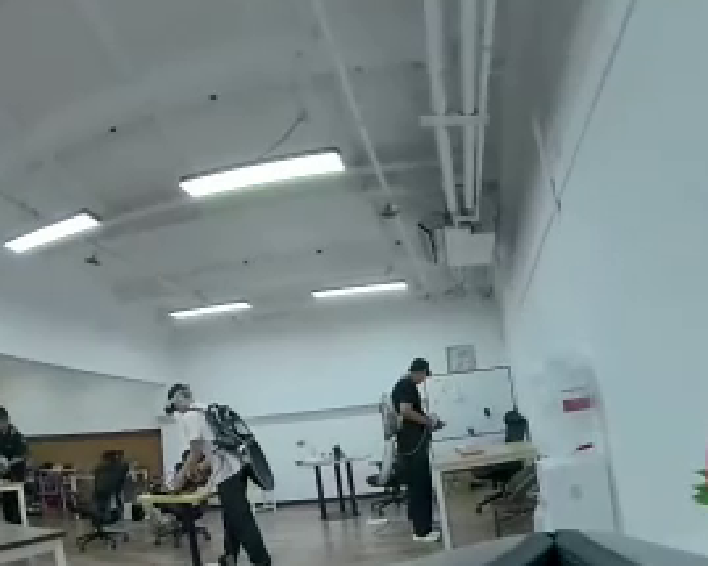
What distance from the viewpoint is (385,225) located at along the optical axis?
494.1 centimetres

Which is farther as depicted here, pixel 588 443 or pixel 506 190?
pixel 506 190

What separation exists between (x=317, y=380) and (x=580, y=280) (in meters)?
4.400

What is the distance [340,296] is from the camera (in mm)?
5657

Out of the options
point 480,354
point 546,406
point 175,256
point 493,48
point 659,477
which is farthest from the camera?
point 175,256

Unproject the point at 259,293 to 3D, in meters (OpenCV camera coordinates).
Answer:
(-1.347, 0.137, 6.118)

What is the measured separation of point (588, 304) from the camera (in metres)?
1.529

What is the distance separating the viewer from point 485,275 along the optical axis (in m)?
5.031

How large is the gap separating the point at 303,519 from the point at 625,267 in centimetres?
528.4

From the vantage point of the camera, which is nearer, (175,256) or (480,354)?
(480,354)

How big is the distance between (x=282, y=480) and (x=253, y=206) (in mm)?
3637

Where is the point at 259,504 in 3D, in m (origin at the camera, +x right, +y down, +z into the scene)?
(-1.643, 3.217, 5.897)

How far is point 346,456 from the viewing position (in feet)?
16.540

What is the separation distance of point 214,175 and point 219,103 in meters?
0.763

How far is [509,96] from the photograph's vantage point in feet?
9.347

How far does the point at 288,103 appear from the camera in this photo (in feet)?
10.786

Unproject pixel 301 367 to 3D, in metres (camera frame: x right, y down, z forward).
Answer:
(-0.739, 1.117, 5.661)

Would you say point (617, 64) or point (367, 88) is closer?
point (617, 64)

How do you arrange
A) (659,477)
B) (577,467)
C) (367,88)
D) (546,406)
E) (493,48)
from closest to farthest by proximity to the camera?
(659,477) < (577,467) < (546,406) < (493,48) < (367,88)

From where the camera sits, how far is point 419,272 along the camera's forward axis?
5197 mm

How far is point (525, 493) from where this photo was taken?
2.573m

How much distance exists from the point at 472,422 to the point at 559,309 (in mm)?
2871

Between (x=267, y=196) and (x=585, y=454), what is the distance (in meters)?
3.820
